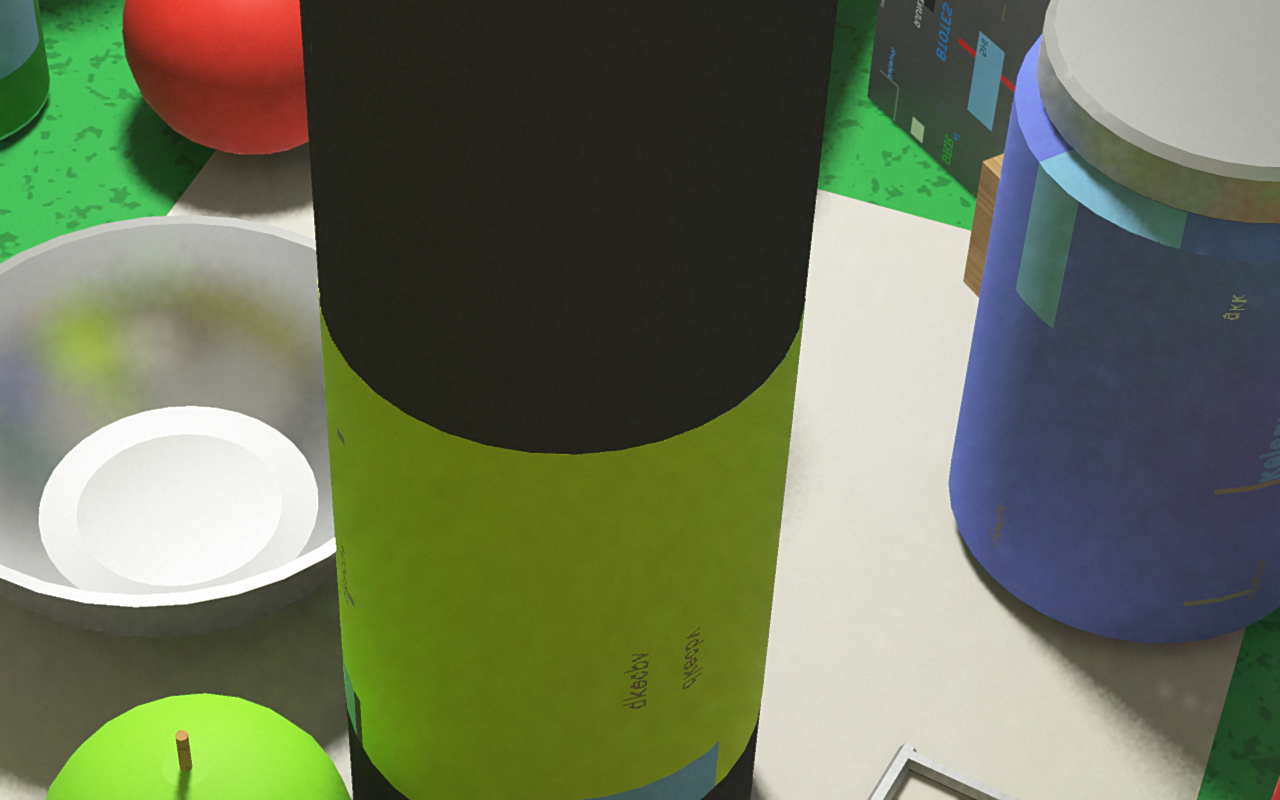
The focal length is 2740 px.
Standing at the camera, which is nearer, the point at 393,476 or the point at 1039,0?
the point at 393,476

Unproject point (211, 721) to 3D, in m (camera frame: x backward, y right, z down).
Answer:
(-0.543, -0.085, 0.064)

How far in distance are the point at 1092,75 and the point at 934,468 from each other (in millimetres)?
150

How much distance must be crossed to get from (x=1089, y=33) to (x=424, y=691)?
0.191m

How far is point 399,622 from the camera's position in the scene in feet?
1.689

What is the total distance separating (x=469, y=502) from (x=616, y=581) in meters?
0.032

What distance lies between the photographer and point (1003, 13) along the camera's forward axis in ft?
2.307

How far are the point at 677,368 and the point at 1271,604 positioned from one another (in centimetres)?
23.5

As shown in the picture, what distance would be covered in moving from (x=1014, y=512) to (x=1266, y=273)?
0.101 m

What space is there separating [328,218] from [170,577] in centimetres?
20.2

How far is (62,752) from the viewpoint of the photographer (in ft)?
1.997

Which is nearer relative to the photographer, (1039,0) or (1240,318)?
(1240,318)

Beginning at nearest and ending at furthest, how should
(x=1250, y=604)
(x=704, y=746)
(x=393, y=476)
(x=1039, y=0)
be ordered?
(x=393, y=476)
(x=704, y=746)
(x=1250, y=604)
(x=1039, y=0)

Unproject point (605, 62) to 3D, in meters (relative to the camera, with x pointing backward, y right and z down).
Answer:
(-0.408, -0.005, -0.050)

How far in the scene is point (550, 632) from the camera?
50.0 centimetres

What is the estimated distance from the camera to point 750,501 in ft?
1.641

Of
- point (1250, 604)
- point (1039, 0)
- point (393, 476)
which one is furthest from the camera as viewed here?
point (1039, 0)

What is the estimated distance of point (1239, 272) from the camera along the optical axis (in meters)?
0.549

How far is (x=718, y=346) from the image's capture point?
0.459m

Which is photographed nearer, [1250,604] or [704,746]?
[704,746]

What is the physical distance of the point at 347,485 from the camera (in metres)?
0.505

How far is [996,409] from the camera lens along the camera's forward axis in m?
0.617

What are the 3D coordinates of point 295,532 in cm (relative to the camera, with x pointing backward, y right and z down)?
(-65.0, -8.2, 3.1)
